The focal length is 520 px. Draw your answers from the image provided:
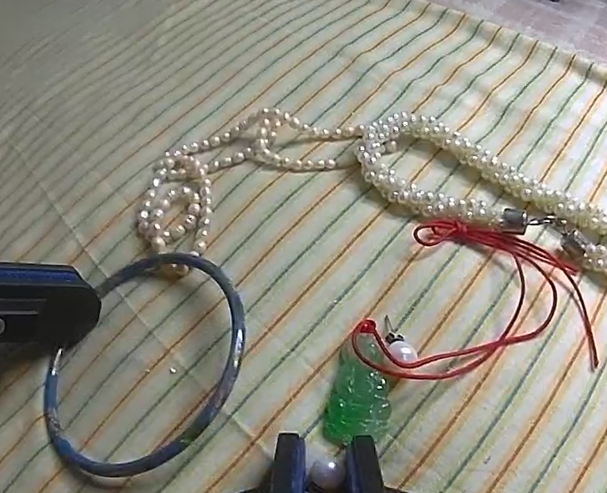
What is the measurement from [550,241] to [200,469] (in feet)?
0.413

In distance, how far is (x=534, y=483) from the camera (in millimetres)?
109

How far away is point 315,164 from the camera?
179mm

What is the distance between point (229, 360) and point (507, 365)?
0.076 m

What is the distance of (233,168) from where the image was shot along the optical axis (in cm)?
18.3

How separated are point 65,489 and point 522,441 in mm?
125

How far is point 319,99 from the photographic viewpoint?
20.1cm

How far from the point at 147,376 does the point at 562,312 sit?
0.402ft

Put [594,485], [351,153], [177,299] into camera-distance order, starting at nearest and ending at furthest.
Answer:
[594,485]
[177,299]
[351,153]

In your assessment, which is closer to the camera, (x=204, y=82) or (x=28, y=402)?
(x=28, y=402)

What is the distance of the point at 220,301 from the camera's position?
15.1cm

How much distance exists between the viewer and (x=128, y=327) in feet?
0.490

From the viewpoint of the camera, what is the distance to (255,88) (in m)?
0.208

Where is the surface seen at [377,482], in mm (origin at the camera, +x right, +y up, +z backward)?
(15, -48, -96)

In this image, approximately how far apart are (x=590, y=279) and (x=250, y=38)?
0.182m

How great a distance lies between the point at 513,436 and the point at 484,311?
3.7 cm

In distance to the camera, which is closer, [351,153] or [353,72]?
[351,153]

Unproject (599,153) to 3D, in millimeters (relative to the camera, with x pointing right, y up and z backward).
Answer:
(113, 39, -173)

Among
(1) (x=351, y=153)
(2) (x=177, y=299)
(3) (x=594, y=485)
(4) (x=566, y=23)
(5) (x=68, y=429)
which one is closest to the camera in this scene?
(3) (x=594, y=485)

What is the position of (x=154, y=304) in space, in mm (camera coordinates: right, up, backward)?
(-46, -17, -153)

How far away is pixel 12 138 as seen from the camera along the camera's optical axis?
212 mm

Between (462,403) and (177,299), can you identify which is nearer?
(462,403)

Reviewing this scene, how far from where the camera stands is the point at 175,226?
169 mm
